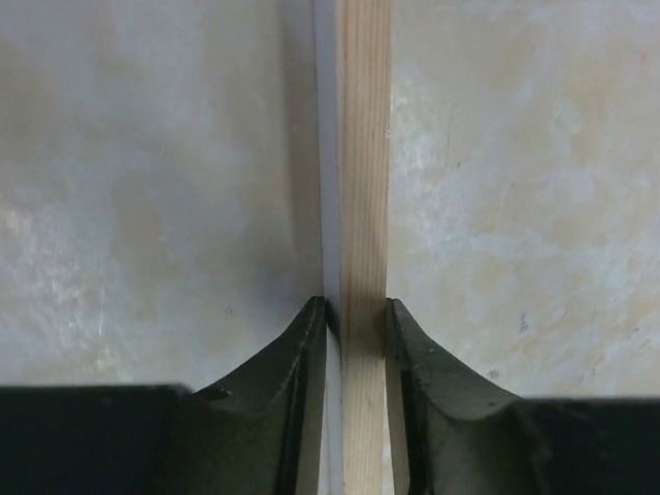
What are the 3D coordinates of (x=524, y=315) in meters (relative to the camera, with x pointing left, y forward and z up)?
(-0.080, 0.179, -0.028)

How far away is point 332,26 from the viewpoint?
0.114 m

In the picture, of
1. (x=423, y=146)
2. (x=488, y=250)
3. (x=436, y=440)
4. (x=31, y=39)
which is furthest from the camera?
(x=488, y=250)

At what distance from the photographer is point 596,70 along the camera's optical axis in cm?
14.7

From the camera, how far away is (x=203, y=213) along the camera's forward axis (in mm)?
131

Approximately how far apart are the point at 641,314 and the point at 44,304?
0.777 ft

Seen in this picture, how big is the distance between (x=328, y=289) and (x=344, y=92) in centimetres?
6.1

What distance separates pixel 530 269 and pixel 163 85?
5.62 inches

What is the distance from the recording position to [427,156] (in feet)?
0.469

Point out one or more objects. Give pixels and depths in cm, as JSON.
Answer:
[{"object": "wooden rail", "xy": [365, 155], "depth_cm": 12.8}]

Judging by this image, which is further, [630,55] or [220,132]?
[630,55]

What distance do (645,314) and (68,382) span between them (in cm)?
23.5

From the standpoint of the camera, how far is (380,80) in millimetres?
124

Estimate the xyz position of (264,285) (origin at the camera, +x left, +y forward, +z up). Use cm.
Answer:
(2.1, 14.4, -1.2)

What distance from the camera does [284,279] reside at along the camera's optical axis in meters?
0.145

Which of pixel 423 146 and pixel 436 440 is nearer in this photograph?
pixel 436 440

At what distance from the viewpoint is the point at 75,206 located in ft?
0.401

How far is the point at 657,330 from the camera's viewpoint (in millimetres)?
206
